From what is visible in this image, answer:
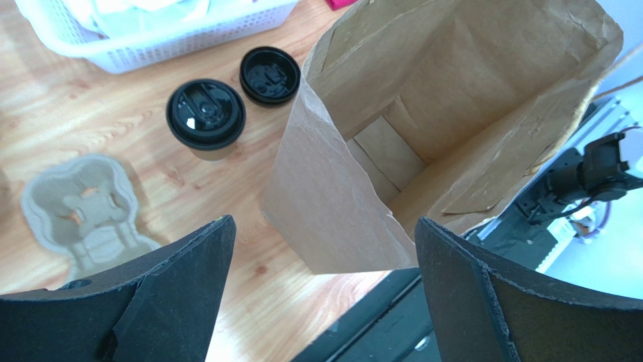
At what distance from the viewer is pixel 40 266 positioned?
376 millimetres

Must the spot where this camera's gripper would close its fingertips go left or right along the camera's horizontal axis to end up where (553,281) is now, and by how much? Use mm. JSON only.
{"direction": "right", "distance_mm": 57}

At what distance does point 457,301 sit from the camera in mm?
101

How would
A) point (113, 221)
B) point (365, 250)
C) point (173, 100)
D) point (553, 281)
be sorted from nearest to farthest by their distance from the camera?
point (553, 281) → point (365, 250) → point (173, 100) → point (113, 221)

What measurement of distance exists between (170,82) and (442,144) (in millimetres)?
407

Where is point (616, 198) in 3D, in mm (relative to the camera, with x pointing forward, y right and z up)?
(488, 439, -22)

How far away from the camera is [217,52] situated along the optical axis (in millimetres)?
503

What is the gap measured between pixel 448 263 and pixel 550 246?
0.58m

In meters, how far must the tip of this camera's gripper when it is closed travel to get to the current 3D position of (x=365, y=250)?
0.12

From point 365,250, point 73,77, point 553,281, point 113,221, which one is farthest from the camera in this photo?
point 73,77

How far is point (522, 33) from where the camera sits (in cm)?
30.6

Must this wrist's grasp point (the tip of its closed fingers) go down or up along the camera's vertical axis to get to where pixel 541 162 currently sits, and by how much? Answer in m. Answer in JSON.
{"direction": "up", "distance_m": 0.033}

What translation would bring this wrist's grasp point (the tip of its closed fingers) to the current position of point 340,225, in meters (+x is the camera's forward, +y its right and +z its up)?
(0.125, 0.013, -0.016)

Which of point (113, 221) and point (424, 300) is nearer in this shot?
point (113, 221)

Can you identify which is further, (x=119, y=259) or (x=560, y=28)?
(x=119, y=259)

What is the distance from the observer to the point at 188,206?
1.426 ft

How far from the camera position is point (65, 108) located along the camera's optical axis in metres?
0.43

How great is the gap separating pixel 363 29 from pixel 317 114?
9.4cm

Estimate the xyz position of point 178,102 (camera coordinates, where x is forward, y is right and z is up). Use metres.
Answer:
(0.362, -0.165, 0.091)

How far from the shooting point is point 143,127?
44.7 centimetres

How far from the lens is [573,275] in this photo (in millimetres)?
559

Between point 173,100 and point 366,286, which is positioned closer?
point 173,100

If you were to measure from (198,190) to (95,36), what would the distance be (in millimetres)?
259

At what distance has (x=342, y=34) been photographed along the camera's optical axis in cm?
23.3

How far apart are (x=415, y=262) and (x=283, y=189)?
0.16 meters

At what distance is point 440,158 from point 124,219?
43.1cm

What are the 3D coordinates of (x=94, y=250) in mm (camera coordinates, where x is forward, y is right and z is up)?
(356, -255, -73)
